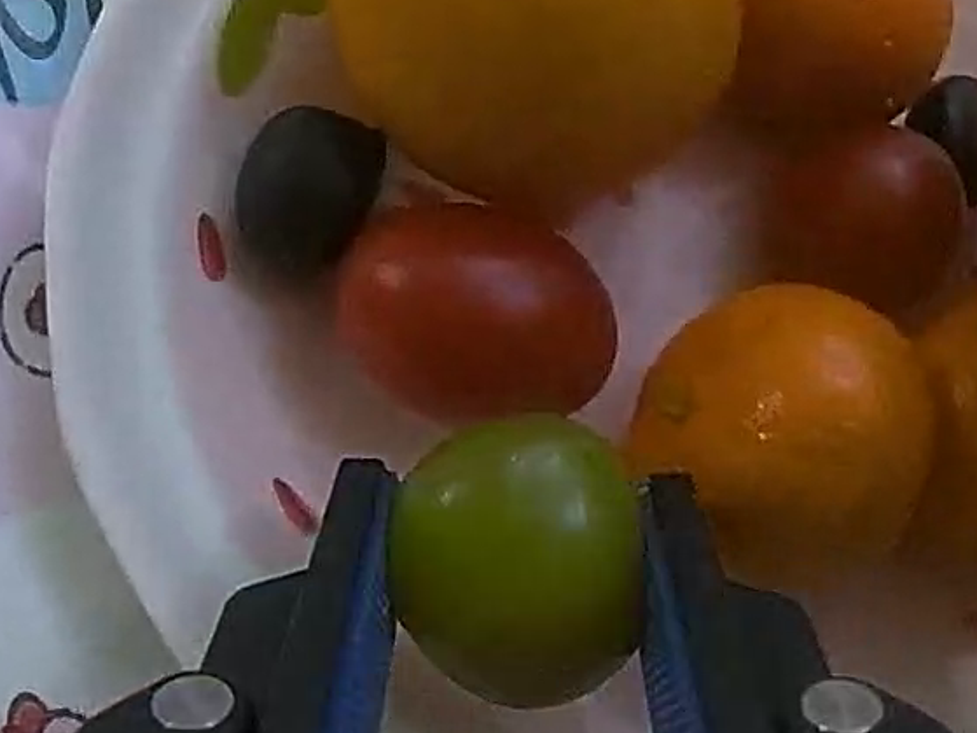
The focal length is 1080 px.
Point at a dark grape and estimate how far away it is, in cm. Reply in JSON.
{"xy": [313, 168], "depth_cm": 14.4}
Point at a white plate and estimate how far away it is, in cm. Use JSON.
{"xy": [198, 389], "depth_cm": 13.8}
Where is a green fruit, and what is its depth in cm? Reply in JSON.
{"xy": [518, 523], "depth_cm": 10.6}
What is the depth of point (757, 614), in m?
0.092
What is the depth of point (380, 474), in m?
0.116
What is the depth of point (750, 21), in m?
0.162
